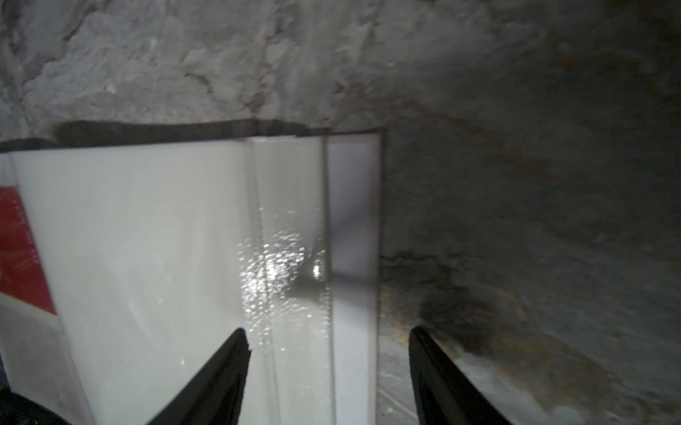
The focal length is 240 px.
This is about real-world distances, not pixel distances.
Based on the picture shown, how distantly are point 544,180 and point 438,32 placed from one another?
5.7 centimetres

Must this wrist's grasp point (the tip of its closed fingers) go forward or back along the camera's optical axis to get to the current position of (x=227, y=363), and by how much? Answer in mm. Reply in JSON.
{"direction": "back", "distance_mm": 19}

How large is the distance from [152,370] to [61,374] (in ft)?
0.443

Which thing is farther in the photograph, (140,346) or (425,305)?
(140,346)

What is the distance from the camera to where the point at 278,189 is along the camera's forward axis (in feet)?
0.348

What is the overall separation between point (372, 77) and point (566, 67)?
5.8cm

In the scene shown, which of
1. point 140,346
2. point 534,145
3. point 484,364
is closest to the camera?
point 534,145

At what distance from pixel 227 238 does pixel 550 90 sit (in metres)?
0.135

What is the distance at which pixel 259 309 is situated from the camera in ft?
0.403

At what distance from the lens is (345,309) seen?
114 mm

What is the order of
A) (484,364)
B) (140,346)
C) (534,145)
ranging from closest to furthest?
(534,145) → (484,364) → (140,346)

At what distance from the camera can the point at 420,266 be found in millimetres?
98

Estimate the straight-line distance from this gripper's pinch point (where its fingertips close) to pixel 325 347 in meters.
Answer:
0.031

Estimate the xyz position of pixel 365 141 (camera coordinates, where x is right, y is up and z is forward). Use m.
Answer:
(0.014, 0.025, 0.094)

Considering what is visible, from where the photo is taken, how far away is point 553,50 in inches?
2.78

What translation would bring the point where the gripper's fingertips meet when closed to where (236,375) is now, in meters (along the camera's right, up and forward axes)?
(-0.033, -0.004, -0.013)

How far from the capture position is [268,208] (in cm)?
10.9

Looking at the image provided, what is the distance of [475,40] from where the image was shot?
7.6 centimetres

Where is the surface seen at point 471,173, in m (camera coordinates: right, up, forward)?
(0.051, 0.011, 0.085)

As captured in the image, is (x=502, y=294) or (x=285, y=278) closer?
(x=502, y=294)

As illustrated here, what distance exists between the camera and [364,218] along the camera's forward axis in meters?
0.101

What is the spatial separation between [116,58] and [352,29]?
0.129 meters

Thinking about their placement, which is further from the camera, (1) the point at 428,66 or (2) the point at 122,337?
(2) the point at 122,337

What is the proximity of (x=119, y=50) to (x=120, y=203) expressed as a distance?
0.249 ft

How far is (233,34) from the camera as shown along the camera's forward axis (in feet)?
0.335

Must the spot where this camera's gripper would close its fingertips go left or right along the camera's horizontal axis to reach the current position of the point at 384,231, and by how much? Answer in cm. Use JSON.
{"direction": "right", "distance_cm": 2.2}

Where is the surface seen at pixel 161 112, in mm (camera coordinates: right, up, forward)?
(-88, 46, 124)
